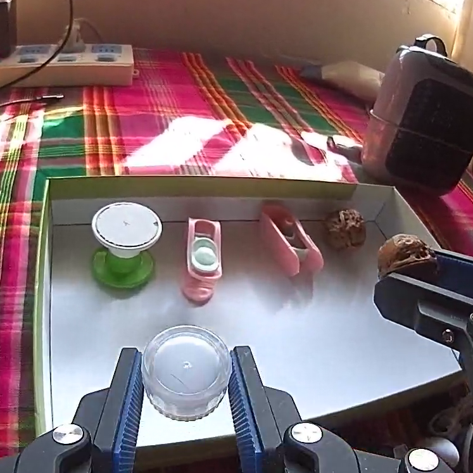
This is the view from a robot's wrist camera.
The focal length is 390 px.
Distance from the walnut at (344,227) to the pink clip at (285,236) (inches)?
approx 1.5 inches
Where along the depth axis is the pink clip at (285,236), counting from the camera (inches)?
Roughly 9.1 inches.
how long is the pink clip at (285,236)
(Unit: inches)
2.0 inches end to end.
I'd like the distance from the camera to the walnut at (344,227). (Unit: inches)
Approximately 9.0 inches.
